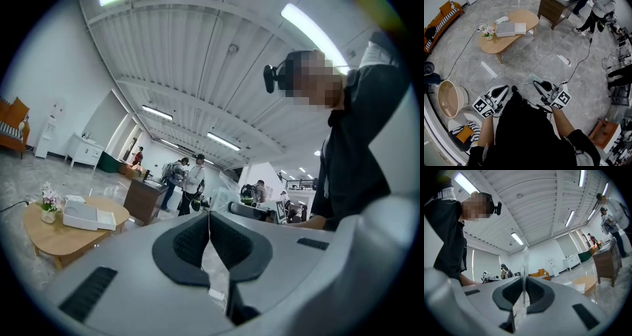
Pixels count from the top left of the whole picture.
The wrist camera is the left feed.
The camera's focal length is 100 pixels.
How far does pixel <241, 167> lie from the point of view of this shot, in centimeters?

494.0 cm

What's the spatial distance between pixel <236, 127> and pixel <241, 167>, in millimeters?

2617 mm

